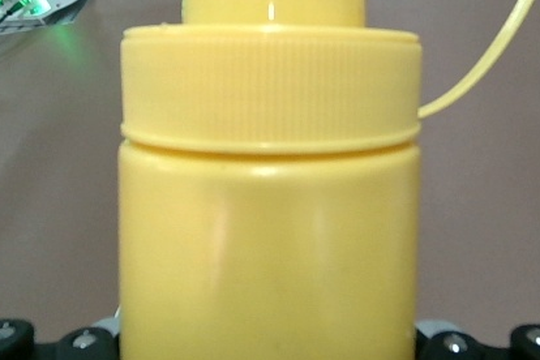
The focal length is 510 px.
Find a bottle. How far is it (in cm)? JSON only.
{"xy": [270, 155], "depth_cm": 7.4}
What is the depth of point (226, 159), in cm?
7.5
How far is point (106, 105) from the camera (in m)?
0.763
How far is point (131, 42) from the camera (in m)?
0.082
